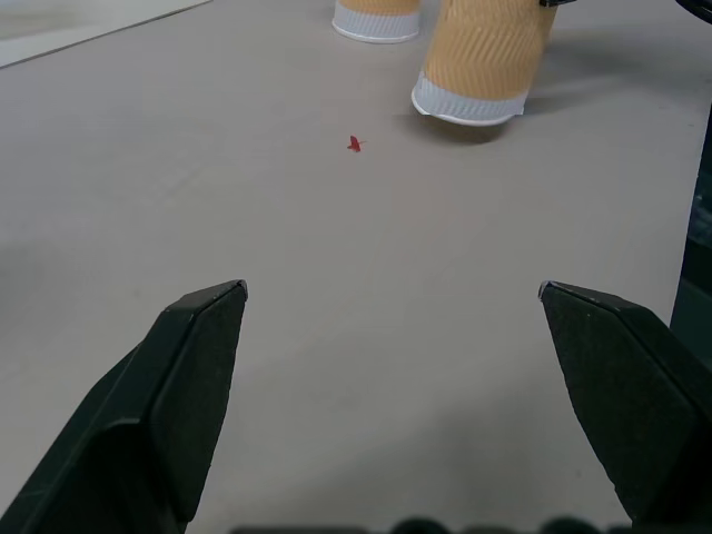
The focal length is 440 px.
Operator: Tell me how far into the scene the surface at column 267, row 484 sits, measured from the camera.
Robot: 12.2 cm
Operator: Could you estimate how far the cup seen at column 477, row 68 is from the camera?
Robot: 23.7 cm
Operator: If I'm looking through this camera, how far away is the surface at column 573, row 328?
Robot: 8.8 cm
